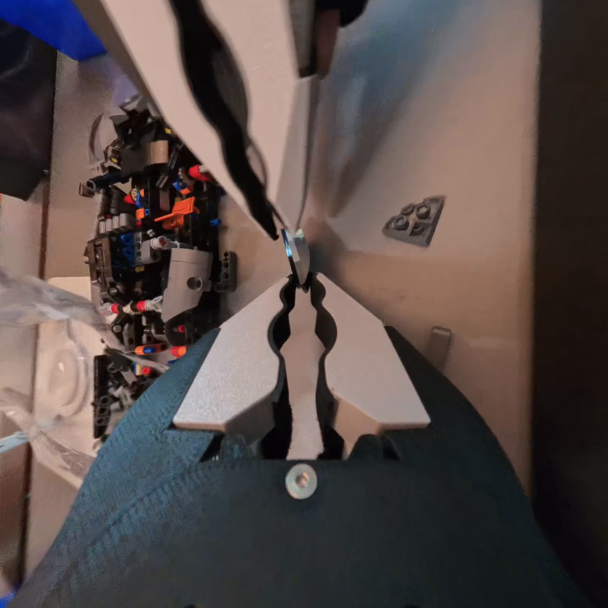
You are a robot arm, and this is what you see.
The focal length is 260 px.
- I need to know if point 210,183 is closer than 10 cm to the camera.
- No
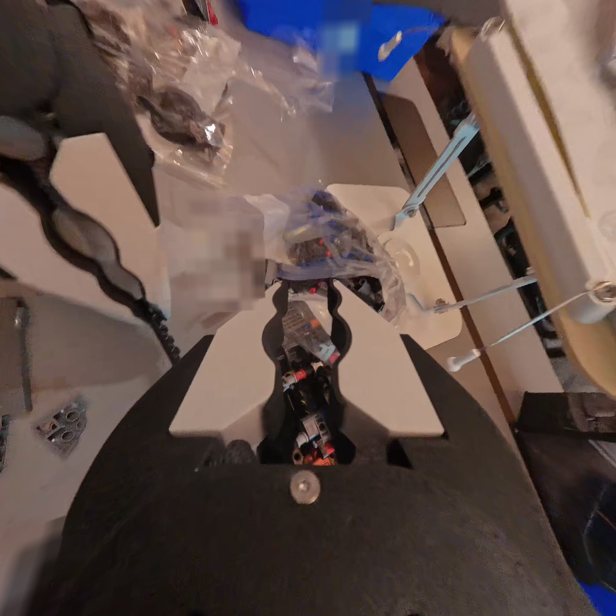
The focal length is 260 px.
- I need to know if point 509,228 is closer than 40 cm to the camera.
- No
